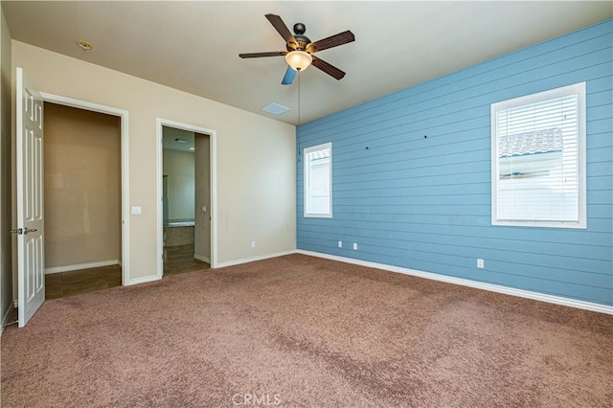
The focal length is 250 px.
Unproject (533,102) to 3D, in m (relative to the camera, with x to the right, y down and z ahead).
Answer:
(2.78, -1.25, 3.11)

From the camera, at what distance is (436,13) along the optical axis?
257 centimetres

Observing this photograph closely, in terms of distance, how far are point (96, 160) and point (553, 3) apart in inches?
280

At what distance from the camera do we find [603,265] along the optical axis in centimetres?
273

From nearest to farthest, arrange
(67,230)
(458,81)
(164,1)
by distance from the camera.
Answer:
(164,1) → (458,81) → (67,230)

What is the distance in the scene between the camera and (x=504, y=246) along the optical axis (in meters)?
3.32

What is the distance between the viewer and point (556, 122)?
298cm

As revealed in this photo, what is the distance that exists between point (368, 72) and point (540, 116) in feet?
7.25

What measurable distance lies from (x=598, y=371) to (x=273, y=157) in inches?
211

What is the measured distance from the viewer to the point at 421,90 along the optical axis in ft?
13.4

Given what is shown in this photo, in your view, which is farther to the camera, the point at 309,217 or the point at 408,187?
the point at 309,217

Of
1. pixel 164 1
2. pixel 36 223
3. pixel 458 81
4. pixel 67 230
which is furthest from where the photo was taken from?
pixel 67 230

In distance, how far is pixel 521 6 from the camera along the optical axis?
8.12ft

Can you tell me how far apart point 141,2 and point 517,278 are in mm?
5181

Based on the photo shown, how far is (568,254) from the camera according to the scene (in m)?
2.91

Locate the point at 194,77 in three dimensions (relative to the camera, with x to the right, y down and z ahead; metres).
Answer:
(-1.68, -1.91, 3.82)

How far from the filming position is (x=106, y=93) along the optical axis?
11.7 ft

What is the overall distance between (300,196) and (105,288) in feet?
13.0

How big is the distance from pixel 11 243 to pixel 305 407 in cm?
371

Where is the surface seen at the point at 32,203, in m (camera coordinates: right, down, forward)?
(-2.92, -0.01, 2.71)

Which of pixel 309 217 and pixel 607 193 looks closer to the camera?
pixel 607 193

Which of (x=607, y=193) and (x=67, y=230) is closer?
(x=607, y=193)

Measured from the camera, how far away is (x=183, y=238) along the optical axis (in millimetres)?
7488
